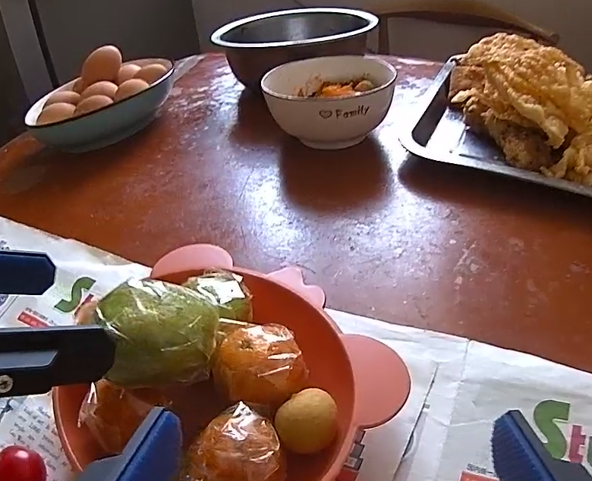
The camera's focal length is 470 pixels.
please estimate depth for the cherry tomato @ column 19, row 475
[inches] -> 6.6
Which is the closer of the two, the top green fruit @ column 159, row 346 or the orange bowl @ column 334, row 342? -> top green fruit
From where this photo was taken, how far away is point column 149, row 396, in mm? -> 183
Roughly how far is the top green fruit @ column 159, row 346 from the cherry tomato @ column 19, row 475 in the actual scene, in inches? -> 4.1
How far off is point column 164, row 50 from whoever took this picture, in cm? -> 113.5
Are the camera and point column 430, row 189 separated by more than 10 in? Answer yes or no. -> yes
